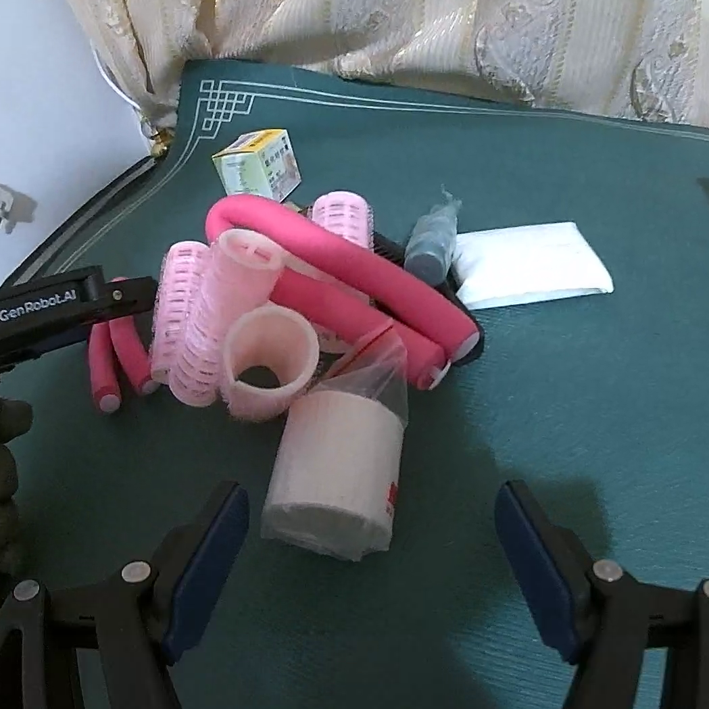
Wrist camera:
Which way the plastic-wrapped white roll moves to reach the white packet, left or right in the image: right.
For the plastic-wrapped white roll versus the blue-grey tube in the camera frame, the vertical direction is down.
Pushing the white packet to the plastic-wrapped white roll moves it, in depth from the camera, closer
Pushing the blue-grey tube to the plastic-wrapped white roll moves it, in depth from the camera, closer
